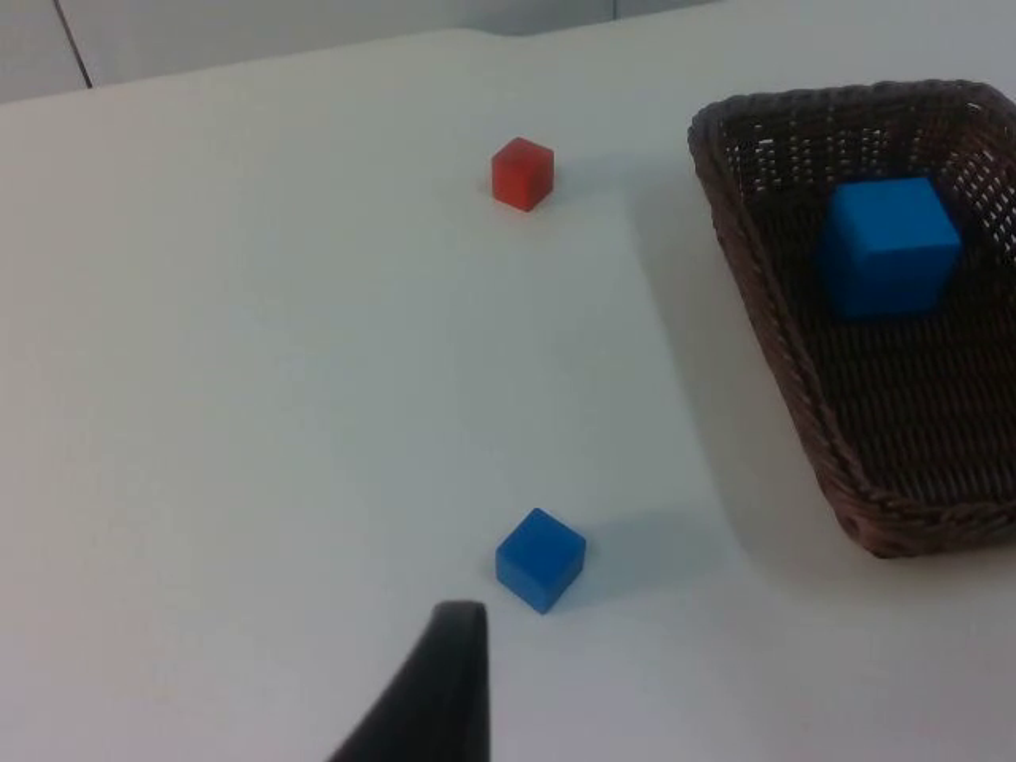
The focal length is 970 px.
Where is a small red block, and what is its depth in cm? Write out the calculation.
Pixel: (521, 172)
Endpoints: (522, 137), (522, 210)
Size in the image = 210 - 137 = 73 px
Physical size ≈ 4.3 cm
Depth = focal length · physical size / size in the image = 970 · 4.3 / 73 = 57.1 cm
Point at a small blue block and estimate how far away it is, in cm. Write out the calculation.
Pixel: (538, 559)
Endpoints: (512, 592), (567, 525)
Size in the image = √((567 - 512)² + (592 - 525)²) = 87 px
Physical size ≈ 3.9 cm
Depth = focal length · physical size / size in the image = 970 · 3.9 / 87 = 43.5 cm
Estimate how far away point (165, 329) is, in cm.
54.1
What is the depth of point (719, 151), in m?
0.526
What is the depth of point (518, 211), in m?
0.602
